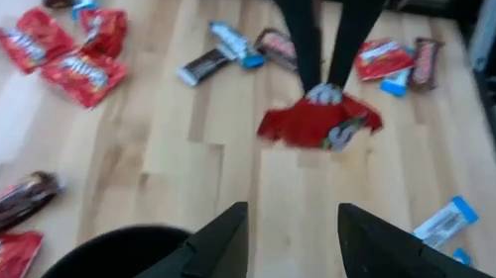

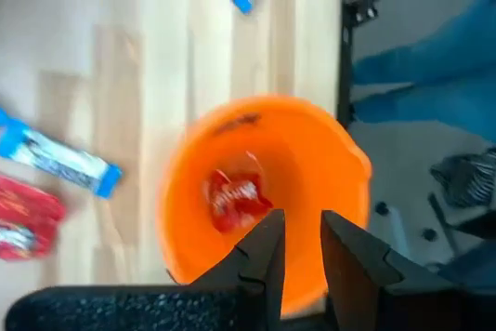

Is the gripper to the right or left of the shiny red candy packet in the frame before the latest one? Left.
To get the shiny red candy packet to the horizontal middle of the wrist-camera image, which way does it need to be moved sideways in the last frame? Right.
